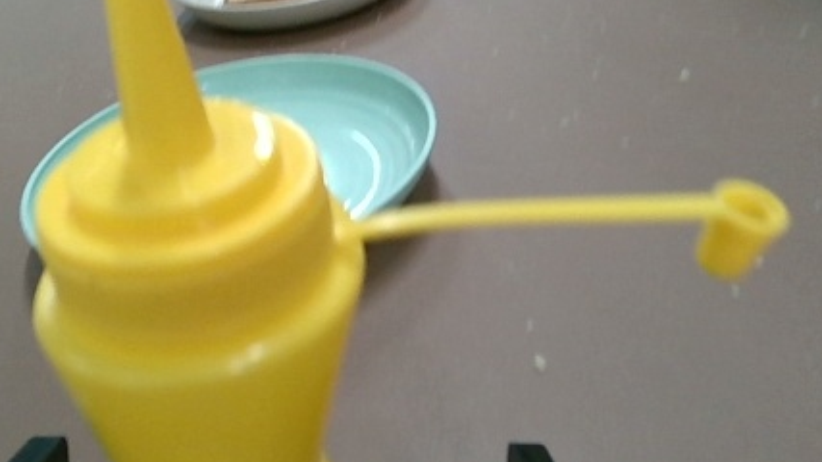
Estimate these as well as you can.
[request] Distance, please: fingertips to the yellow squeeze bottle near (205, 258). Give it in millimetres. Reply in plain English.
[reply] The yellow squeeze bottle near (205, 258) is located 98 mm from the end effector's fingertips.
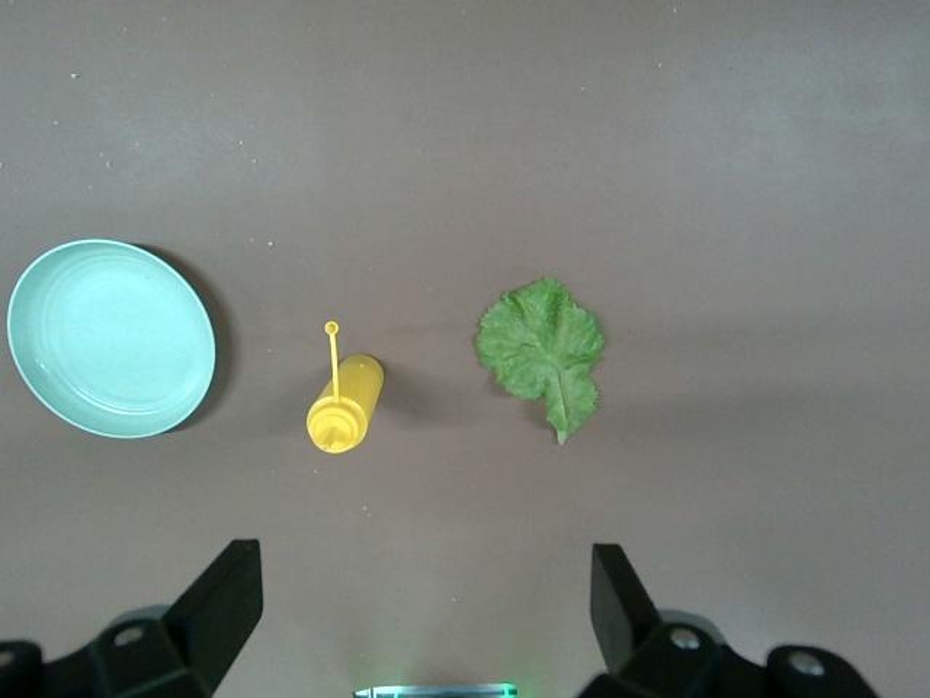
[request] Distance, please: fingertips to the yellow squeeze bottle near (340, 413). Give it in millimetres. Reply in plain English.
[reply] The yellow squeeze bottle near (340, 413) is located 282 mm from the end effector's fingertips.
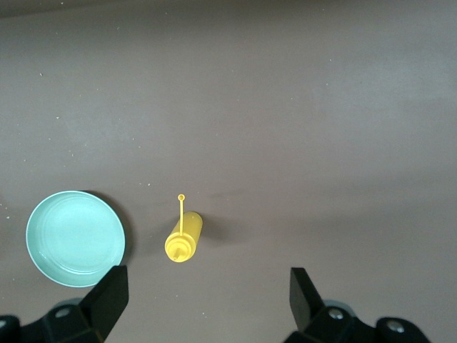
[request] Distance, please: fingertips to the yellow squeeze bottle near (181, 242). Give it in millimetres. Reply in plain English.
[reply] The yellow squeeze bottle near (181, 242) is located 261 mm from the end effector's fingertips.
